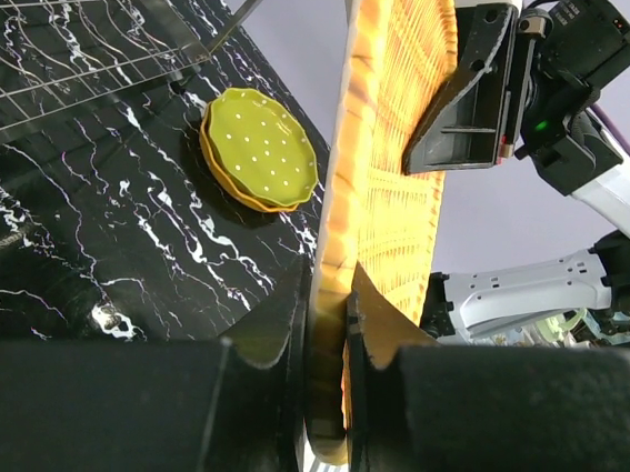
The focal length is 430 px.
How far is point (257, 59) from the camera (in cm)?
81.5
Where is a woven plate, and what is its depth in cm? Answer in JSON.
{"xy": [416, 30], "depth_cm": 20.2}
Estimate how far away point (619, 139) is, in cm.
41.5
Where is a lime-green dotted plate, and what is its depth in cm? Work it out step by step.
Position in the image: (262, 147)
Opposite edges: (218, 99), (309, 199)
Size in the image = sqrt((309 - 218)^2 + (199 - 99)^2) = 135 px
Physical size ≈ 19.4 cm
Distance from the camera = focal length * physical size / size in the image = 430 * 19.4 / 135 = 61.8 cm
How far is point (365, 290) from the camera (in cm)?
10.7
